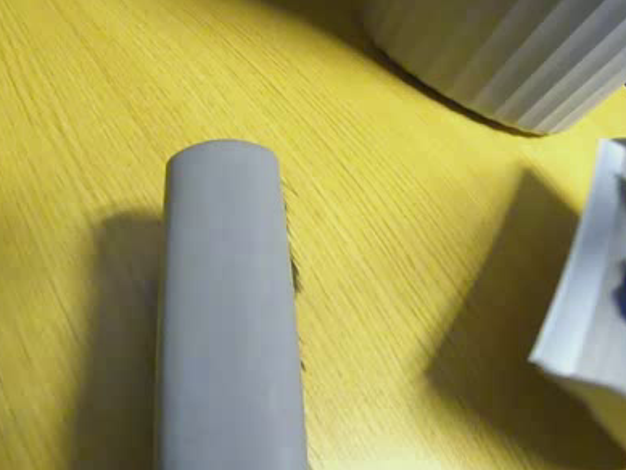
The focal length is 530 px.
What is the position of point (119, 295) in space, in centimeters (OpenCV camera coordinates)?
(-7.1, 2.3, 18.0)

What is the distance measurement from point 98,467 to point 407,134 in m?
0.249

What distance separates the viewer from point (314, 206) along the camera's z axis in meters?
0.234

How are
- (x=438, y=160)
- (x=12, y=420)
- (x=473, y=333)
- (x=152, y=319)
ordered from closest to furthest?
(x=12, y=420)
(x=152, y=319)
(x=473, y=333)
(x=438, y=160)

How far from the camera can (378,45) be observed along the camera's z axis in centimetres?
34.1

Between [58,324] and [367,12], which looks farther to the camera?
[367,12]

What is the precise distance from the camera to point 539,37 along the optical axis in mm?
266

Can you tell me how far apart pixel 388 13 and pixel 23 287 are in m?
0.294

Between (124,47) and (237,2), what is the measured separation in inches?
4.17

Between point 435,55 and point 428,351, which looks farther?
point 435,55

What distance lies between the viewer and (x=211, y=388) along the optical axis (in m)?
0.104

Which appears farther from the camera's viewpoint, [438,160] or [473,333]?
[438,160]

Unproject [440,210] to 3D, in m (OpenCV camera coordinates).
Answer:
(0.065, -0.017, 0.263)

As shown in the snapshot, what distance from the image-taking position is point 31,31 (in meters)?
0.261

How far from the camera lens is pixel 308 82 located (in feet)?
0.960

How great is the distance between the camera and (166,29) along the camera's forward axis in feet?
0.952

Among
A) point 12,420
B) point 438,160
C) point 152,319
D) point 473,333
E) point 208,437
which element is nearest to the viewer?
point 208,437

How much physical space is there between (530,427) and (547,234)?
0.444ft

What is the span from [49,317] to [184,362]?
8.7cm

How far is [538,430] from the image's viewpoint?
20.7cm

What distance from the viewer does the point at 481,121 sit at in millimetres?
335

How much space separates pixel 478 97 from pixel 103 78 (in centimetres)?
22.5

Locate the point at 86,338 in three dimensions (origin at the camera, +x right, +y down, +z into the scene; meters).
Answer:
(-0.080, 0.039, 0.166)
